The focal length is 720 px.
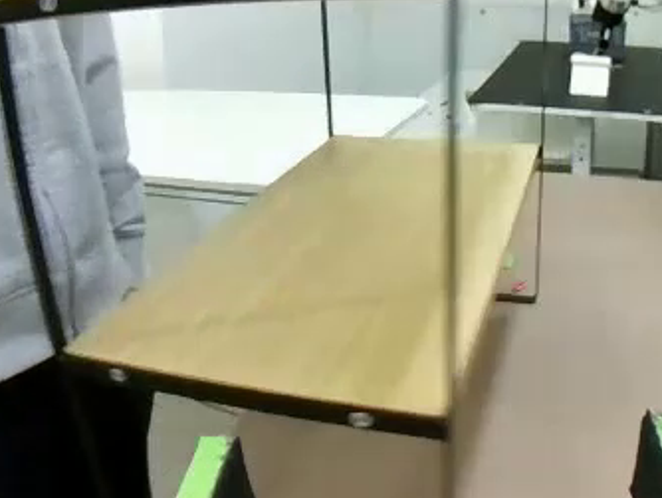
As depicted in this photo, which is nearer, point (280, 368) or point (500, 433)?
point (280, 368)

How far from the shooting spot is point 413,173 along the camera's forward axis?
22.07 inches

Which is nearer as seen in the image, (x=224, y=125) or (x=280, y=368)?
(x=280, y=368)

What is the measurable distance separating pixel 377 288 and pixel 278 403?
10.6 centimetres

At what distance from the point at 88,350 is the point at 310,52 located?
2.75 meters

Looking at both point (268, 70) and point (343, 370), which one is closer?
point (343, 370)

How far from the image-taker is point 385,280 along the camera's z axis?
0.40 m

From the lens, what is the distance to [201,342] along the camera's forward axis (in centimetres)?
35.1

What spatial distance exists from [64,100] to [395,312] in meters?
0.43

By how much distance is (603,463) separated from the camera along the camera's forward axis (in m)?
0.47

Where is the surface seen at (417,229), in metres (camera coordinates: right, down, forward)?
(0.056, -0.013, 0.463)

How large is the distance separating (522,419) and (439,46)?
3075mm

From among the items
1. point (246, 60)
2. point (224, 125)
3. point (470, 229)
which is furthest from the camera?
point (246, 60)

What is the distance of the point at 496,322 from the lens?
65.5cm

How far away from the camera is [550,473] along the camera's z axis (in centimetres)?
46.9

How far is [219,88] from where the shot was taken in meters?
2.32

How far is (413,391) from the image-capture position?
0.996ft

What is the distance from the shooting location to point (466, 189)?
0.52m

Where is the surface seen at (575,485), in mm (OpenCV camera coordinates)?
(165, 163, 455)

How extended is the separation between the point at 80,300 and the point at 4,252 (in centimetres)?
9.8

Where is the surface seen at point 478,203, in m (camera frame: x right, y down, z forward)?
(0.104, -0.032, 0.499)

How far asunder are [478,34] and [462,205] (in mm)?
3086

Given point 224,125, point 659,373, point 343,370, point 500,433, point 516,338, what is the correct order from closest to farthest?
point 343,370 < point 500,433 < point 659,373 < point 516,338 < point 224,125
